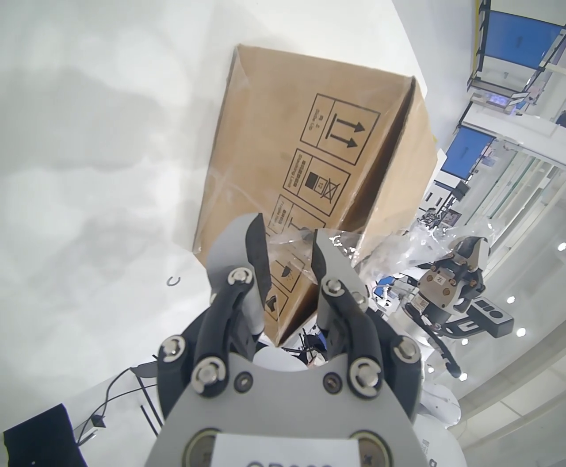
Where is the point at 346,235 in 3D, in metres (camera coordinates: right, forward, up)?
(0.043, 0.156, -0.001)

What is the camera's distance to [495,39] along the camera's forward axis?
2600 mm

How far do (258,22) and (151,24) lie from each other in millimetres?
97

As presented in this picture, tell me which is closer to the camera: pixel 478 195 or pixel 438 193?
pixel 438 193

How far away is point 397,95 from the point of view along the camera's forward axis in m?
0.12

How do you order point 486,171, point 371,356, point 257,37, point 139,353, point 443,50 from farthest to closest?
point 486,171, point 443,50, point 139,353, point 257,37, point 371,356

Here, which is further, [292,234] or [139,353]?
[139,353]

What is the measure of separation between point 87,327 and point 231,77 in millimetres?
313

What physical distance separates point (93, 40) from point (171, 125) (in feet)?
0.23

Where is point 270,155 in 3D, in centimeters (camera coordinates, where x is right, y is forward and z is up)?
(-1.5, 17.5, 6.5)

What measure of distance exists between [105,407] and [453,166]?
748.5 cm

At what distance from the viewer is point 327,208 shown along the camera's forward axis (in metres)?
0.15

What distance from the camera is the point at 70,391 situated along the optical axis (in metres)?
0.25

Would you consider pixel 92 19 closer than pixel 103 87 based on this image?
Yes

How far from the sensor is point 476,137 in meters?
4.94

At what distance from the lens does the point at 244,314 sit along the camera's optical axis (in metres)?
0.08

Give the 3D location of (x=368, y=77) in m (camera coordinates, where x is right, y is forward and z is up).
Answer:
(0.047, 0.122, 0.093)

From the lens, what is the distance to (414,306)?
33.7cm

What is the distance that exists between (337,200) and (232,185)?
0.11m

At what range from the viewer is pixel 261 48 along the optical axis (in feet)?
0.54

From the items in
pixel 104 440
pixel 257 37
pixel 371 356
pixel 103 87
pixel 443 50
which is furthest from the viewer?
pixel 443 50

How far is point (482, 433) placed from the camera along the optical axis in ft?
13.88

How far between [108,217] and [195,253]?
0.358 feet
